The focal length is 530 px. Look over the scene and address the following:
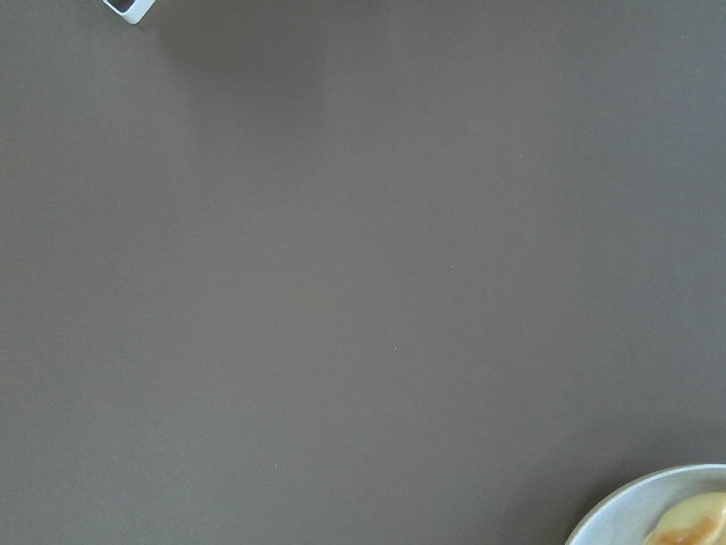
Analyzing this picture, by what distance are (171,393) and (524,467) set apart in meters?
0.24

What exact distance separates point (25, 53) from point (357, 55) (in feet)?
0.72

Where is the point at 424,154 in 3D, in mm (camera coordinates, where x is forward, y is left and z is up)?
(337, -39, 77)

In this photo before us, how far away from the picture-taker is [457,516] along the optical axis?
34.6 cm

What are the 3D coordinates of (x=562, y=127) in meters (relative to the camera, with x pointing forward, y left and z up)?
(0.332, -0.125, 0.093)

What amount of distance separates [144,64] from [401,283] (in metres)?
0.22

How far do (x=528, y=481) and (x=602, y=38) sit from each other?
28.6cm

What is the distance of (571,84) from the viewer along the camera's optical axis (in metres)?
0.33

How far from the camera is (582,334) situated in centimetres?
33.7

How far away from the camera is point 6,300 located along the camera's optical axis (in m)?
0.35

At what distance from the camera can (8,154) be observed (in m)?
0.35

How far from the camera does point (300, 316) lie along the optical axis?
34.5cm

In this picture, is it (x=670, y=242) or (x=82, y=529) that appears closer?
(x=670, y=242)

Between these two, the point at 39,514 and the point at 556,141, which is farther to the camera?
the point at 39,514

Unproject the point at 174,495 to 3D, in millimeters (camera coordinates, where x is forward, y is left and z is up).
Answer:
(353, 127, -147)

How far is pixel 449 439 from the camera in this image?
0.34 meters

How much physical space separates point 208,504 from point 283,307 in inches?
5.60

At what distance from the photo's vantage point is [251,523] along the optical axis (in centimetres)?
35.2

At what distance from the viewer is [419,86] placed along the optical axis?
13.20 inches

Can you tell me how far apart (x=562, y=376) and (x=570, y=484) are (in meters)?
0.07
